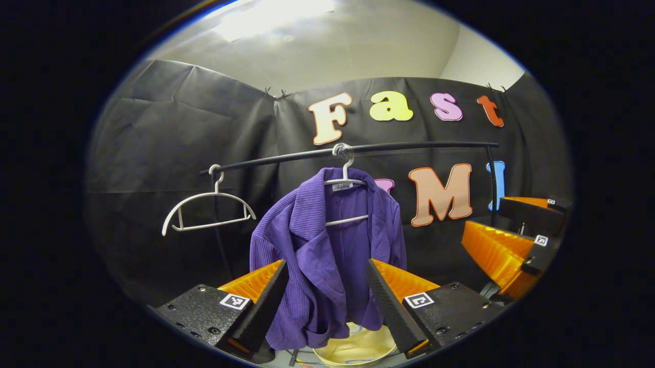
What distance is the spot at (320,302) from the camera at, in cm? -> Looks like 23.2 cm.
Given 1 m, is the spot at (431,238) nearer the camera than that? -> yes
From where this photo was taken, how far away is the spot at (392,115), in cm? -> It's 67.2 cm away.
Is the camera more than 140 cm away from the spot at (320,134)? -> no
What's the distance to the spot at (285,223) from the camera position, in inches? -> The spot at (285,223) sits about 9.3 in away.
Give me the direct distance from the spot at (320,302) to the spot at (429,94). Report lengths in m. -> That's roughly 1.017 m.
